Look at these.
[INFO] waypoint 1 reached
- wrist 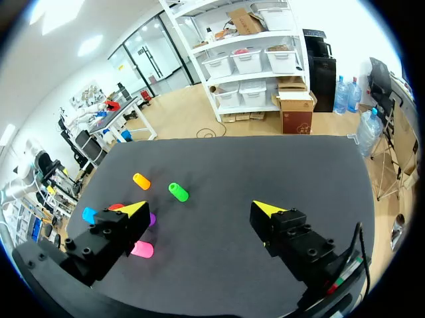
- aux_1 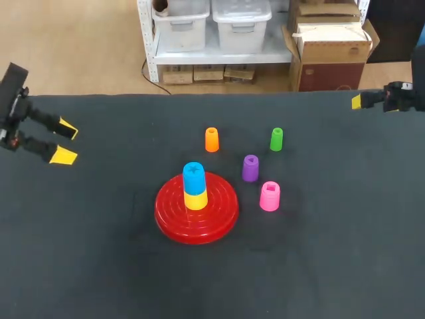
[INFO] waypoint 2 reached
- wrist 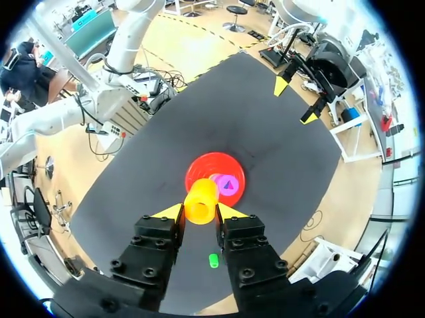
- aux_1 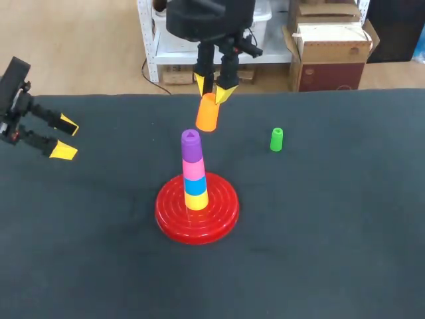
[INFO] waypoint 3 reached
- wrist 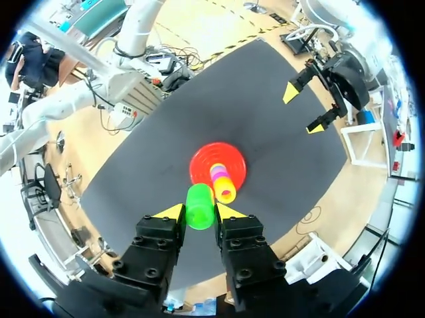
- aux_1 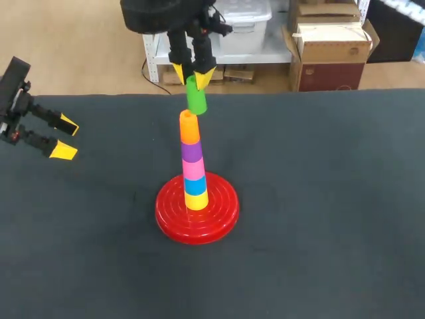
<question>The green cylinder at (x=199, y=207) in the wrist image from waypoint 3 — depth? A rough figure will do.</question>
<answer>Seen from the camera, the green cylinder at (x=199, y=207) in the wrist image from waypoint 3 lies at a depth of 11 cm.</answer>
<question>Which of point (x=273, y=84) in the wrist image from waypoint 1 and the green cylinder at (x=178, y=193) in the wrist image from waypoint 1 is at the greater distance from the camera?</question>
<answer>Seen from the camera, of point (x=273, y=84) in the wrist image from waypoint 1 and the green cylinder at (x=178, y=193) in the wrist image from waypoint 1 the further one is point (x=273, y=84) in the wrist image from waypoint 1.</answer>
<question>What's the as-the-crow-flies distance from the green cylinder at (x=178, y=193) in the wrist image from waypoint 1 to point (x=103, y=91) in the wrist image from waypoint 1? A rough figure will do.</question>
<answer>distance from the green cylinder at (x=178, y=193) in the wrist image from waypoint 1 to point (x=103, y=91) in the wrist image from waypoint 1 is roughly 484 cm</answer>
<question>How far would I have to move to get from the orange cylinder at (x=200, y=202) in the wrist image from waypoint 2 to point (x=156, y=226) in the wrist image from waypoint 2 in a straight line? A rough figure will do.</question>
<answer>The 3D distance between the orange cylinder at (x=200, y=202) in the wrist image from waypoint 2 and point (x=156, y=226) in the wrist image from waypoint 2 comes to 4 cm.</answer>
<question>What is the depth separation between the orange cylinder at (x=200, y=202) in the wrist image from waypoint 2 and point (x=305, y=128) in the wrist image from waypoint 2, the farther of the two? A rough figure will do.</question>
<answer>Taking the orange cylinder at (x=200, y=202) in the wrist image from waypoint 2 as the reference, point (x=305, y=128) in the wrist image from waypoint 2 is farther away by 31 cm.</answer>
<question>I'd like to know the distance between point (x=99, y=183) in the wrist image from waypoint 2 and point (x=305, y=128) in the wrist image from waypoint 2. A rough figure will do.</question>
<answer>Between point (x=99, y=183) in the wrist image from waypoint 2 and point (x=305, y=128) in the wrist image from waypoint 2, the distance is 79 cm.</answer>
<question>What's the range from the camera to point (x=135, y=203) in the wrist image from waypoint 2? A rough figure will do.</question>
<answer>Point (x=135, y=203) in the wrist image from waypoint 2 has a depth from the camera of 40 cm.</answer>
